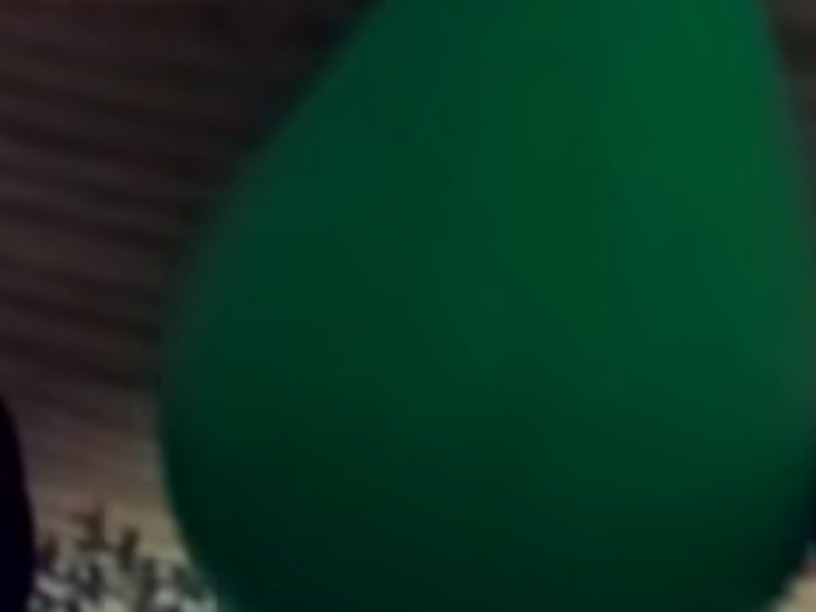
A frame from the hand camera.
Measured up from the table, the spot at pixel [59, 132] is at 0.0 cm.
